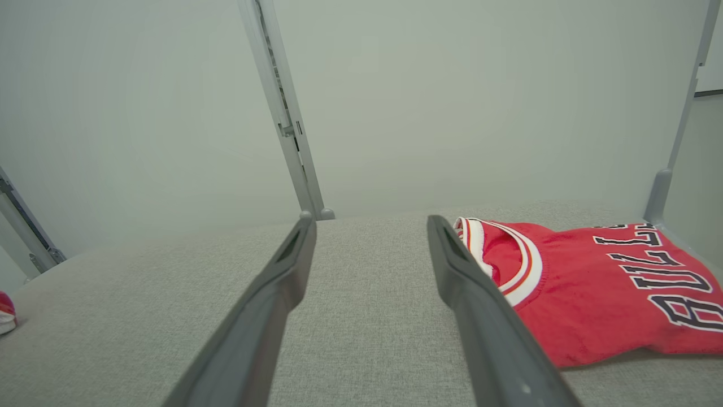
Operator: Find which of the spot at pixel x=143, y=92 and the jersey at pixel x=593, y=294 lies farther from the camera. Reply in plain English.
Robot: Between the spot at pixel x=143, y=92 and the jersey at pixel x=593, y=294, the object deeper in the scene is the spot at pixel x=143, y=92.
